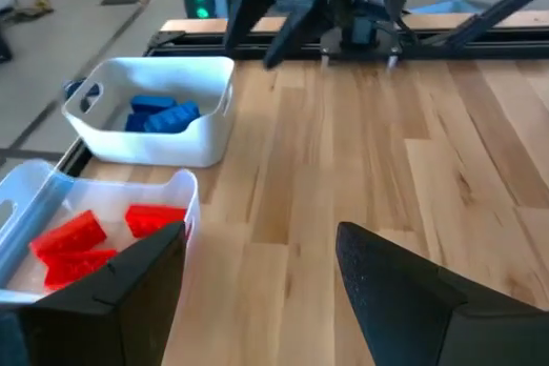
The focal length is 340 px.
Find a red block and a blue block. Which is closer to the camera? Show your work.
Red block: at (78, 235), depth ≈ 33.2 cm
Blue block: at (145, 103), depth ≈ 47.1 cm
Comparison: 33.2 < 47.1
Closer: red block
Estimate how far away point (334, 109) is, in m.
0.47
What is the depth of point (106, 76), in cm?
47.6
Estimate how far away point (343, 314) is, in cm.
28.4
